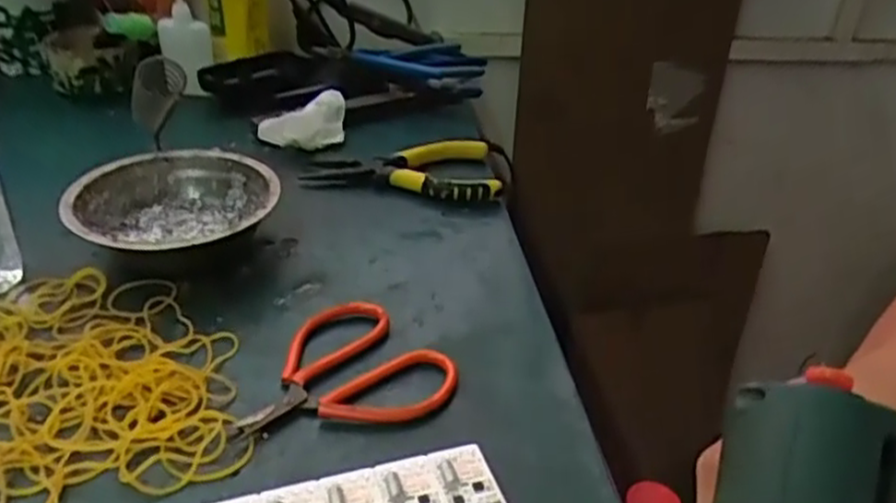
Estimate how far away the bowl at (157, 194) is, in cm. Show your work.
Opposite edges: (58, 214), (281, 187)
Real span across the line of sight ~ 14.4 cm
Span in the image = sqrt((281 - 58)**2 + (214 - 187)**2) = 225 px
Focal length ~ 720 px
Depth = focal length * real span / span in the image = 720 * 14.4 / 225 = 46.1 cm
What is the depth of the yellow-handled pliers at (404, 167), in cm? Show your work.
Opposite edges: (299, 180), (503, 180)
Real span across the line of sight ~ 15.2 cm
Span in the image = 503 - 299 = 204 px
Depth = focal length * real span / span in the image = 720 * 15.2 / 204 = 53.6 cm
